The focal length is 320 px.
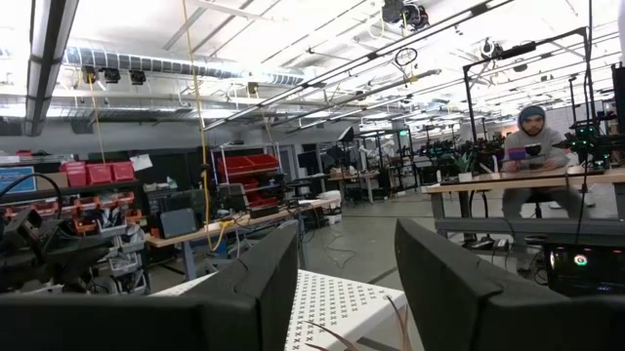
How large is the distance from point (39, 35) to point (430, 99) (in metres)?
5.077

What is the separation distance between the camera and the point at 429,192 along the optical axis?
8.372 ft

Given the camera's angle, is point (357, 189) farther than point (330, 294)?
Yes

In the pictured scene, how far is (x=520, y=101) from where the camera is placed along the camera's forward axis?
469.6 cm

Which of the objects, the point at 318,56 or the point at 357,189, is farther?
the point at 357,189

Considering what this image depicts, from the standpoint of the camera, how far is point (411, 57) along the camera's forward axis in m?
4.685

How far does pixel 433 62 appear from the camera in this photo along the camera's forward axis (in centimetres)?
490.4

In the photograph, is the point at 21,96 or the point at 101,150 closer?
the point at 21,96

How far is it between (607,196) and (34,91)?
16.207 ft

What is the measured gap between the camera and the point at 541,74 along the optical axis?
14.762ft

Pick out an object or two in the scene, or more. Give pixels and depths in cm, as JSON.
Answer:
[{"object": "desk", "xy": [527, 176], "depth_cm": 215.4}]

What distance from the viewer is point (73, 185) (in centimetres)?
195.4

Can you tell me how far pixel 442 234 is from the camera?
2620mm

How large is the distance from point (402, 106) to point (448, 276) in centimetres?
580.5

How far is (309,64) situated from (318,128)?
4.358ft

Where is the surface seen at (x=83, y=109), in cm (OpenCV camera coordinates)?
(-287.8, -84.8, 391.4)

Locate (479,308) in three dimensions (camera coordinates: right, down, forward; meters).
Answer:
(0.032, 0.025, 0.060)

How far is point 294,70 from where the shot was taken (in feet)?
14.999
